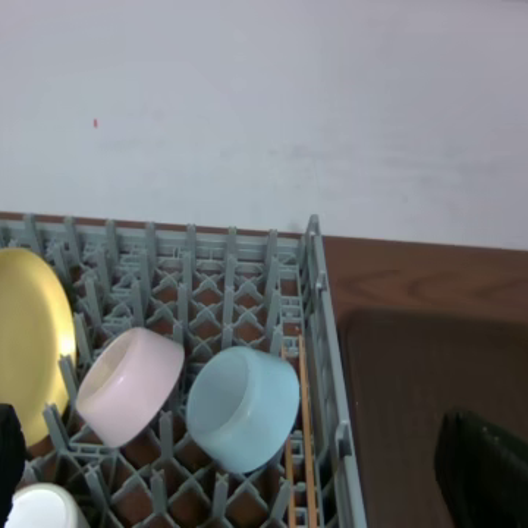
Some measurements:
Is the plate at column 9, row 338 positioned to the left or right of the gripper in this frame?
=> left
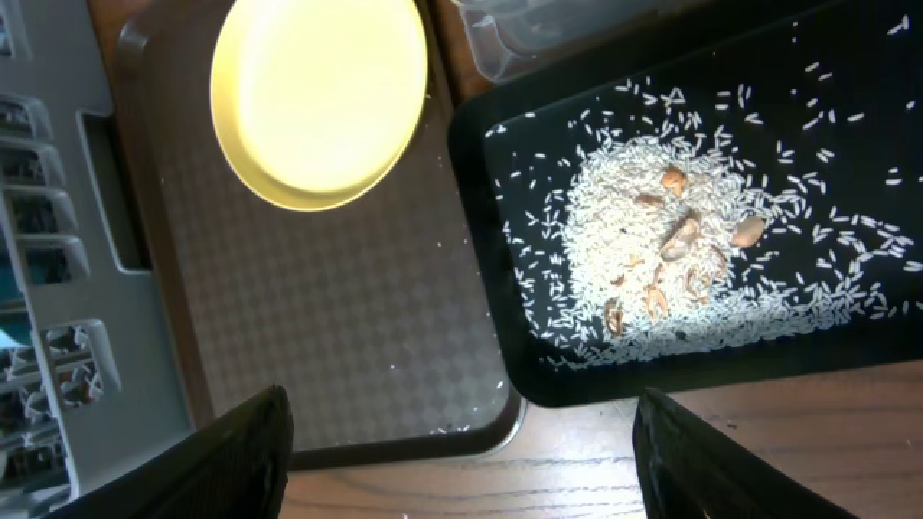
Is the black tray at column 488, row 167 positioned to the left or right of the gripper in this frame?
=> right
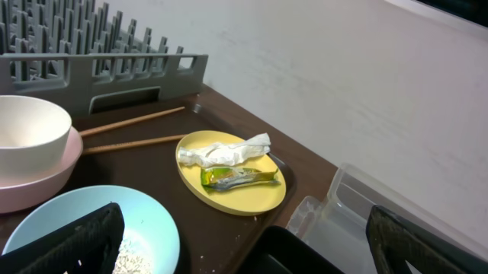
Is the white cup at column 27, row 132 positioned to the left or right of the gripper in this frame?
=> left
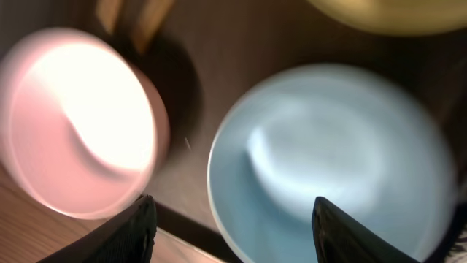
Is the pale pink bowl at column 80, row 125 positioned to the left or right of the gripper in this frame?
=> left
